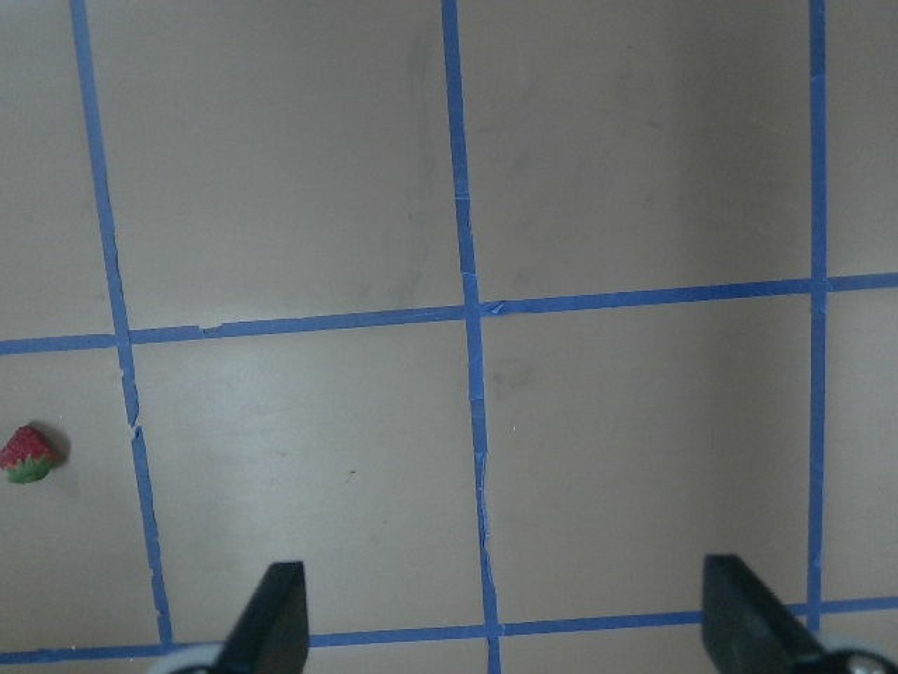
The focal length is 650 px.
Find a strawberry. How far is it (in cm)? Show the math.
Position in the image: (25, 457)
Opposite edges: (10, 441), (43, 477)
Span in the image = sqrt((43 - 10)^2 + (477 - 441)^2) = 49 px
Physical span ≈ 3.4 cm
Distance = focal length * physical span / span in the image = 650 * 3.4 / 49 = 45.1 cm
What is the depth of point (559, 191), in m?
0.44
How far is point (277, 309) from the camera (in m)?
0.45
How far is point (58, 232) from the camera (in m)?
0.44
